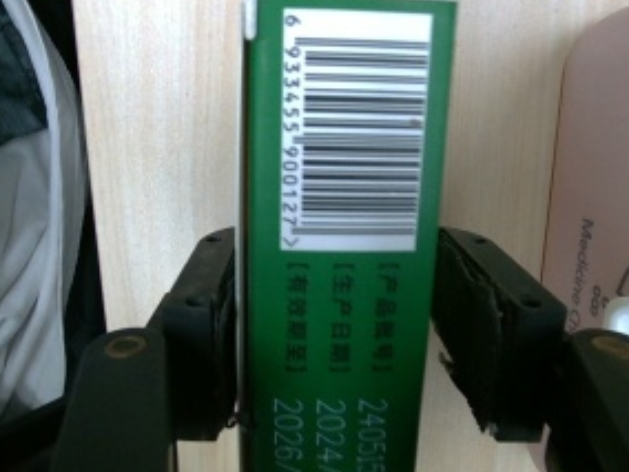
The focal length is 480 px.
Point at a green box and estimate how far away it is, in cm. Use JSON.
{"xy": [335, 191], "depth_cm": 7.1}
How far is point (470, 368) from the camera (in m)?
0.08
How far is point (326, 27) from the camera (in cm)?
6.5
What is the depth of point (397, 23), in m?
0.07
